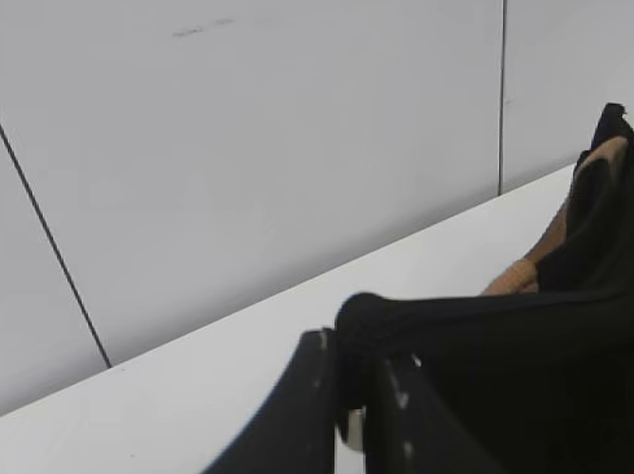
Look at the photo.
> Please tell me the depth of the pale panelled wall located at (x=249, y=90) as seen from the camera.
45.4 cm
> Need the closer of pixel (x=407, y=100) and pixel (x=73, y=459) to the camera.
pixel (x=73, y=459)
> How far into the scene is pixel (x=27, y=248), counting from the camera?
43.7 cm
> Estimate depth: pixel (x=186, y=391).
47.0 cm
